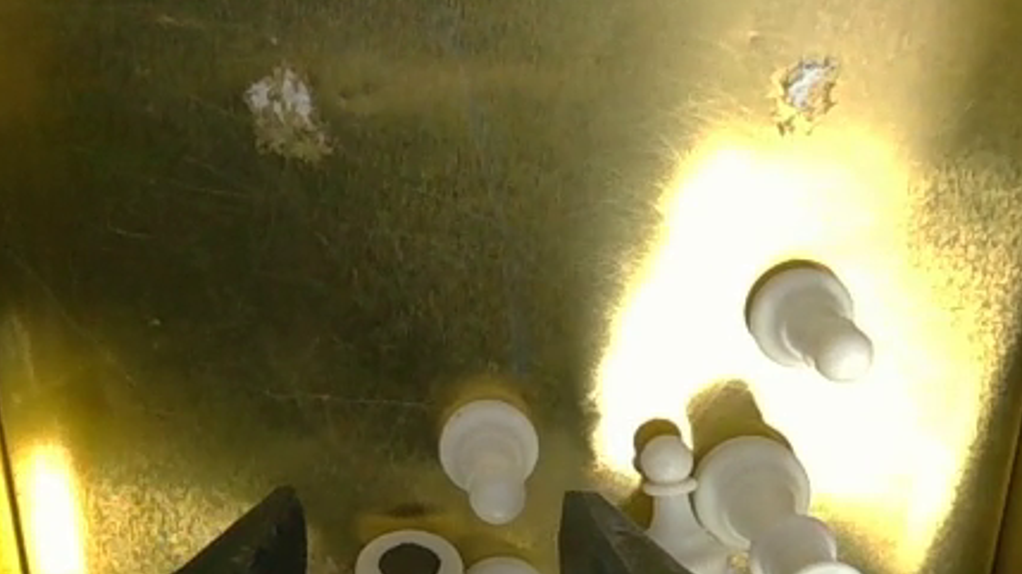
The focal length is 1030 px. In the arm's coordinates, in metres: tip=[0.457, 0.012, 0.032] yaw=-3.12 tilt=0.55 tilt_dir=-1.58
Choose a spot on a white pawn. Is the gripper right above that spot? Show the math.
White pawn: at (806, 332)
Going straight down, the gripper lands at: (434, 464)
Error right in the image ~ 0.055 m
Error up in the image ~ 0.025 m
Image right, in the arm's axes = (cos(yaw), sin(yaw)) = (cos(-3.12), sin(-3.12)) = (-1.000, -0.022)
Image up, in the arm's axes = (-sin(yaw), cos(yaw)) = (0.022, -1.000)
Move = error right * image right + error up * image up = 0.055 * (-1.000, -0.022) + 0.025 * (0.022, -1.000) = (-0.054, -0.026) m
Goal = tip + move = (0.457, 0.012) + (-0.054, -0.026) = (0.403, -0.014) m
Distance to move = sqrt((-0.054)**2 + (-0.026)**2) = 0.060 m
Lined up (within 0.02 m)? 0.060 >= 0.02, so no
